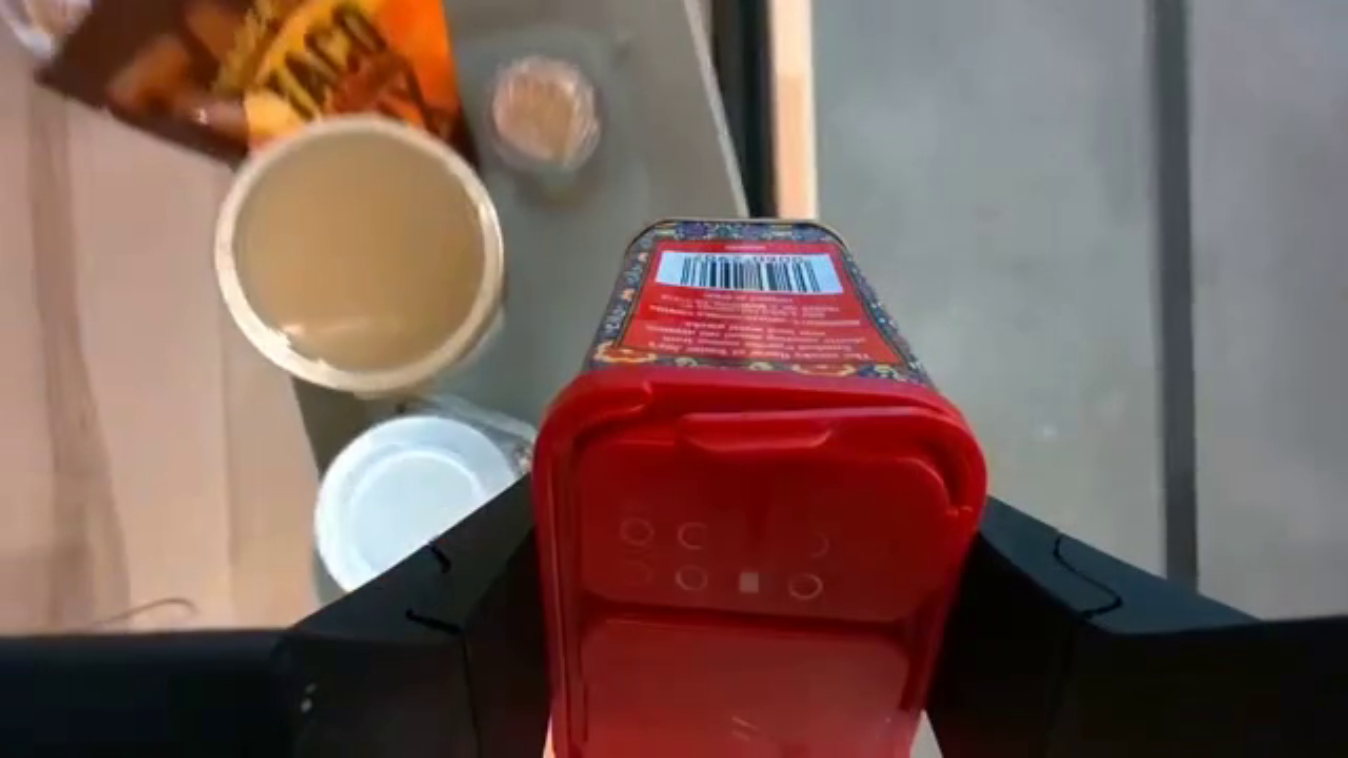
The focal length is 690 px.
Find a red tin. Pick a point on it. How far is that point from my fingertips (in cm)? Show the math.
Where the fingertips would meet: at (736, 491), depth ≈ 10.9 cm
Red tin: at (761, 485), depth ≈ 7.1 cm
Ahead = object depth - fingertip depth = 7.1 - 10.9 = -3.8 cm
Right of the fingertips ≈ -0.1 cm
Down from the fingertips ≈ -0.7 cm
Distance = √(ahead² + right² + down²) = √((-3.8)² + (-0.1)² + (-0.7)²) = 3.9 cm
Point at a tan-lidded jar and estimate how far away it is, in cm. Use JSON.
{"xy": [361, 251], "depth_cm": 14.9}
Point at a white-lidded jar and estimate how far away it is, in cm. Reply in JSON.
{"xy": [411, 495], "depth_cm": 15.5}
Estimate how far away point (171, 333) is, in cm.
24.2
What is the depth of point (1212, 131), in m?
1.359
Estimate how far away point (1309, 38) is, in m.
1.405
